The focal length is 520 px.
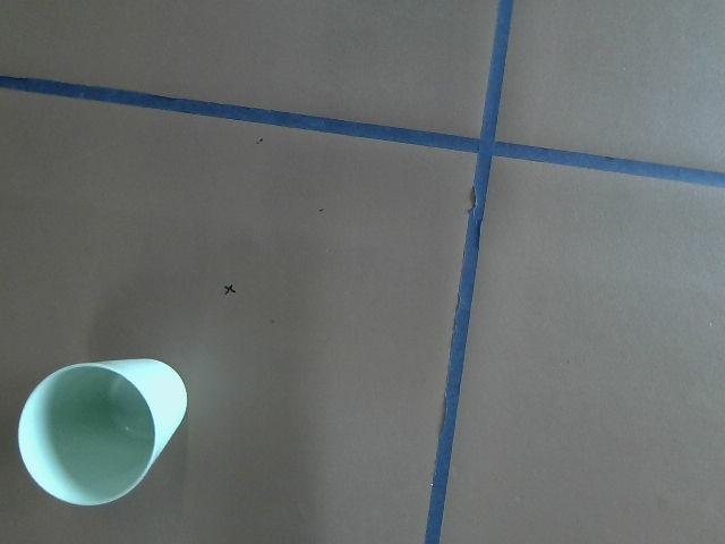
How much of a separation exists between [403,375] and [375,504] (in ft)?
0.305

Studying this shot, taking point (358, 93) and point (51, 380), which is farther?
point (358, 93)

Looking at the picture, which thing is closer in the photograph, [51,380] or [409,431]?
[51,380]

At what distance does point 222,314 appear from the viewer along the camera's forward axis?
0.368 metres

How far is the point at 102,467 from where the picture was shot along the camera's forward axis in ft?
1.031

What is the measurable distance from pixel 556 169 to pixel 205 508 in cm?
34.4

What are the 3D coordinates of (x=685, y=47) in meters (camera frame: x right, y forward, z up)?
(0.231, 0.374, 0.160)

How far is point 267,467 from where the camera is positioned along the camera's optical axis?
36.8 cm

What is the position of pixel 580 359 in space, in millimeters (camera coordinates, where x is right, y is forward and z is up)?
(154, 372, -64)

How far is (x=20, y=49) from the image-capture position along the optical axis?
0.366 m

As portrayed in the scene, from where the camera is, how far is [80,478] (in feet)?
0.979

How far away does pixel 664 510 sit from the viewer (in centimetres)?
37.2

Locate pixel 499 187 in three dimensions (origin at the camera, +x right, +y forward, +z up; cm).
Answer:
(9.6, 37.1, 5.9)

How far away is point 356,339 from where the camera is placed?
1.211 feet

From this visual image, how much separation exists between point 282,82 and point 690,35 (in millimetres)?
294

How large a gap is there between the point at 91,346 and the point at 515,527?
0.325m

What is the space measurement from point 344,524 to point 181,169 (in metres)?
0.274

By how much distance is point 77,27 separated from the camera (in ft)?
1.205

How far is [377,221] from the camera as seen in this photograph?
1.214 ft

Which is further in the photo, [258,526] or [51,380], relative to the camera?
[258,526]

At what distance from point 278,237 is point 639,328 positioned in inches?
10.41
